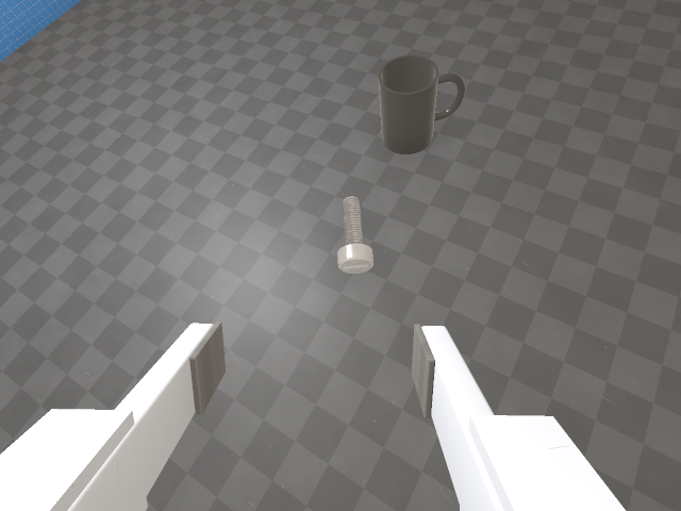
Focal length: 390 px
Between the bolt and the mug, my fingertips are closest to the bolt.
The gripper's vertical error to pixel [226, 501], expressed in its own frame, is 8.8 inches down.
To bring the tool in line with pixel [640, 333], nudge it right.
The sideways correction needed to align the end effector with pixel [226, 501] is 3.7 inches to the left.
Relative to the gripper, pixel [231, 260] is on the left.
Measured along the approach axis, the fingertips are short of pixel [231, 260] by 11.9 inches.
